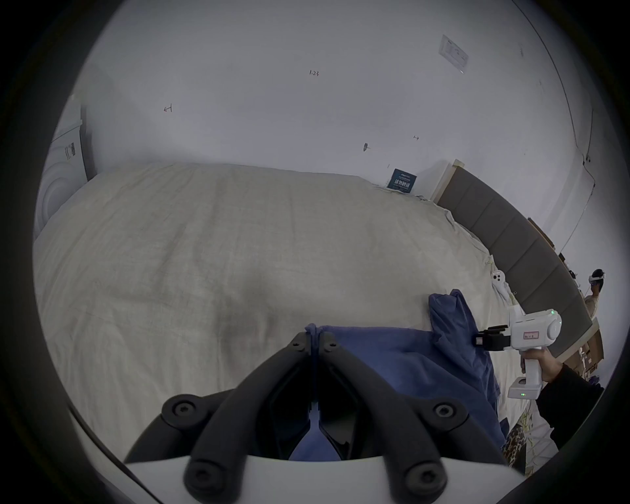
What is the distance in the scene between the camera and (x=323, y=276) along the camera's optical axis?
1.220ft

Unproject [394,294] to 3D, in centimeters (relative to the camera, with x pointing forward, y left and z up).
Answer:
(38.1, -17.4, -9.3)

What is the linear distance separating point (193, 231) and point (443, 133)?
127.9 centimetres

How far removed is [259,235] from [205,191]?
10.65 inches

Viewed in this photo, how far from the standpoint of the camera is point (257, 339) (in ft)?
0.812

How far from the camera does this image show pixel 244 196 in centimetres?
52.0

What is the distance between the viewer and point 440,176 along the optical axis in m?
0.975

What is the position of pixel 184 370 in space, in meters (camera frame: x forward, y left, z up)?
(0.178, 0.179, -0.162)

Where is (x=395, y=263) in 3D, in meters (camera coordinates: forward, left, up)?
(0.458, -0.209, -0.028)

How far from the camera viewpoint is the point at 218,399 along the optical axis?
0.050 metres

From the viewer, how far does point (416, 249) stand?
1.753 ft

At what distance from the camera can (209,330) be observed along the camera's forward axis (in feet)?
0.762

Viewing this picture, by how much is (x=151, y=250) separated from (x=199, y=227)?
0.126 metres

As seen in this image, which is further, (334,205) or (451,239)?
(451,239)

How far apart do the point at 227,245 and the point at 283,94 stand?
2.273ft

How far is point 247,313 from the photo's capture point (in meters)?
0.272

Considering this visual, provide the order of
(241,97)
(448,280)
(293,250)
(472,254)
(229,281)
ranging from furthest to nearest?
(472,254)
(241,97)
(448,280)
(293,250)
(229,281)

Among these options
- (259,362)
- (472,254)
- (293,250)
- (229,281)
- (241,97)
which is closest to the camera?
(259,362)

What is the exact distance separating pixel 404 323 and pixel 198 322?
37.3 centimetres

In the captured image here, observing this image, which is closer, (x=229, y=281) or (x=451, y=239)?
(x=229, y=281)

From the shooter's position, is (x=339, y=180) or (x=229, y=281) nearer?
(x=229, y=281)

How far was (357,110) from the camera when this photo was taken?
68.0 centimetres

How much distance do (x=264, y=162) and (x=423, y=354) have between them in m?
0.917
